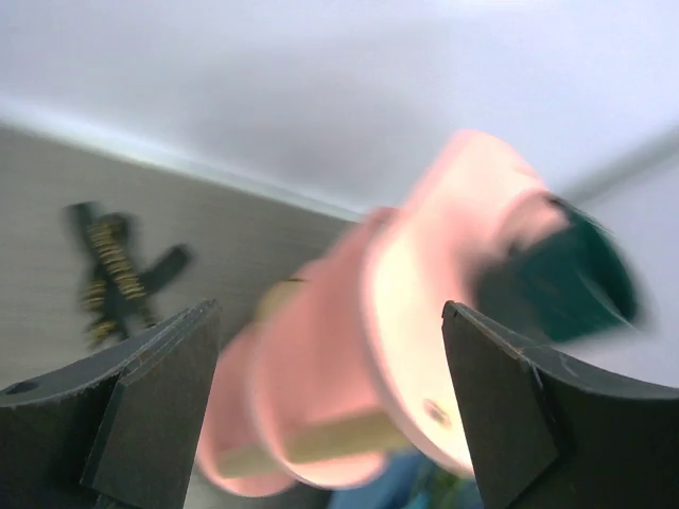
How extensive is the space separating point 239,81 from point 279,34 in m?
0.09

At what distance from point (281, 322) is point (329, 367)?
6.3 centimetres

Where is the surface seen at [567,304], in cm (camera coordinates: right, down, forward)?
(14.1, 3.0, 25.7)

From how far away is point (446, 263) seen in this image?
0.983ft

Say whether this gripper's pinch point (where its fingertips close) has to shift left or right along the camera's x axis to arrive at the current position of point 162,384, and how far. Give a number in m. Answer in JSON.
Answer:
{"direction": "left", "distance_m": 0.039}

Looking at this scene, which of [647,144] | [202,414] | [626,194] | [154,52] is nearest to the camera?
[202,414]

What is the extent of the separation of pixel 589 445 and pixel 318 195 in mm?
736

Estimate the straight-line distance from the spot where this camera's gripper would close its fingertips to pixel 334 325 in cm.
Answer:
28.2

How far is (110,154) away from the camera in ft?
1.89

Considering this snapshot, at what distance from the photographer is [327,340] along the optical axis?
0.41 m

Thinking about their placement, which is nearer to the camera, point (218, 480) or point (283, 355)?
point (283, 355)

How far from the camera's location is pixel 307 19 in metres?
0.49

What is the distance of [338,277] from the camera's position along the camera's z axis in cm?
45.5

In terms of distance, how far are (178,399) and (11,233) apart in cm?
48.8

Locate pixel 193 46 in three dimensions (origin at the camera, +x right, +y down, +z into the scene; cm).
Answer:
(-17.9, -25.7, 50.4)

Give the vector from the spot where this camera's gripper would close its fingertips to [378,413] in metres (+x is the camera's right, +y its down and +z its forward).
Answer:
(0.029, 0.089, 0.135)

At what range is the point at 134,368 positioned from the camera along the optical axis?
8.6cm

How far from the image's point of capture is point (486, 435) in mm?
107

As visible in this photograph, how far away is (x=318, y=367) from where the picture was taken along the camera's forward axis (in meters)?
0.40

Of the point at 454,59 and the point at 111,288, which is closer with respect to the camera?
the point at 111,288

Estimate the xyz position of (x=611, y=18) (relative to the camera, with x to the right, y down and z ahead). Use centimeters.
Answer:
(35.0, -30.7, 53.1)

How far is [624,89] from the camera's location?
2.092 feet

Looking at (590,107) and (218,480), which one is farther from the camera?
(590,107)

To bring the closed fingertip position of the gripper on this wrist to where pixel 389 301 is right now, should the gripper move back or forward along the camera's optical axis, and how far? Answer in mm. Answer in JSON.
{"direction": "forward", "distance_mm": 102}

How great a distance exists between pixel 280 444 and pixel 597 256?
0.942 feet

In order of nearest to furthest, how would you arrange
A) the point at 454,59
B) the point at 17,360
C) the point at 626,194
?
the point at 17,360, the point at 454,59, the point at 626,194

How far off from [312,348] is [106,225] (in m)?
0.33
